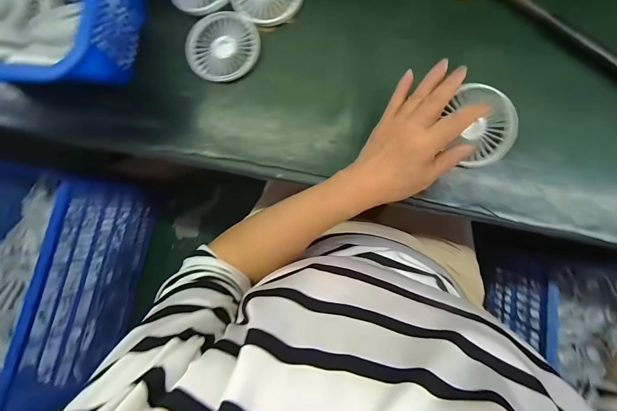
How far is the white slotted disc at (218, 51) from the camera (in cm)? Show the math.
Endpoints: (184, 48), (260, 48)
Physical span: about 9.8 cm
Span in the image = 260 - 184 = 76 px
Focal length: about 300 px
Depth = focal length * physical span / span in the image = 300 * 9.8 / 76 = 38.7 cm
